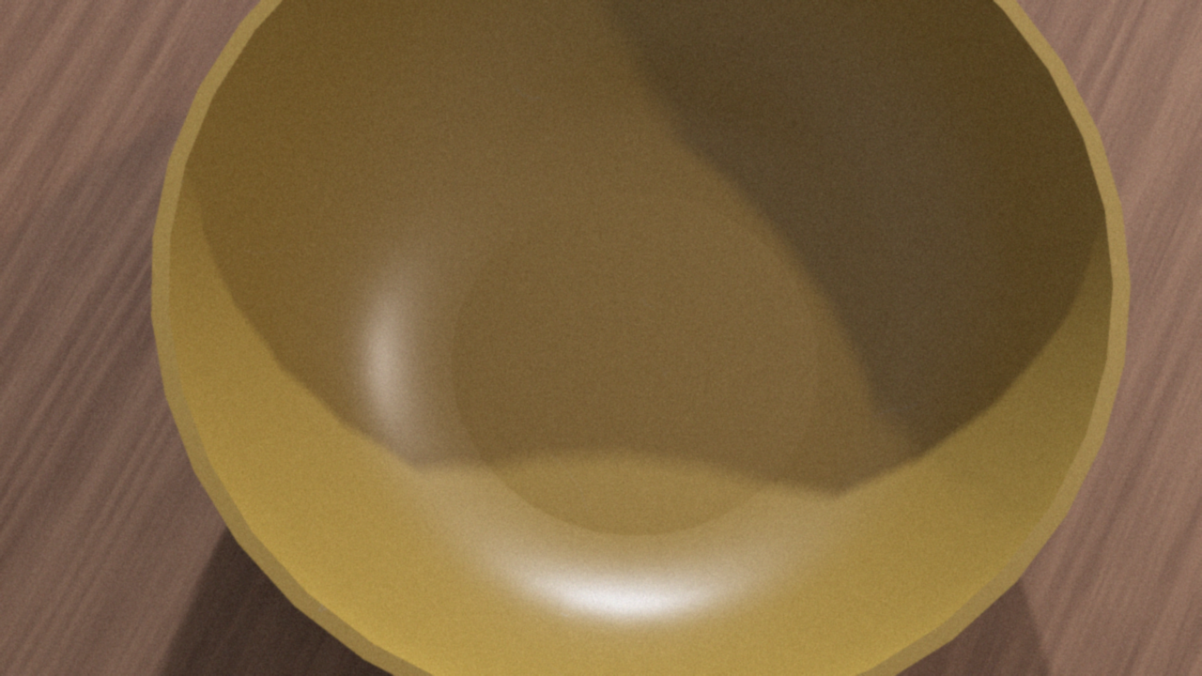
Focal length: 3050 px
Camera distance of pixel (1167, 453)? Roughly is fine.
57 cm
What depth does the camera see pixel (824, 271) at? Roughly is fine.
57 cm
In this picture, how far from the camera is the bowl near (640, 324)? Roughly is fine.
57 cm
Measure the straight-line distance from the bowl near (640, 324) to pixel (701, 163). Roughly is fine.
3 cm
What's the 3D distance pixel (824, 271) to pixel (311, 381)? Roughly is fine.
10 cm
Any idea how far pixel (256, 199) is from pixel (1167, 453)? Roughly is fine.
17 cm
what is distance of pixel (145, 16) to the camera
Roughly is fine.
60 cm
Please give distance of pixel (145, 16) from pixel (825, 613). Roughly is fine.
18 cm
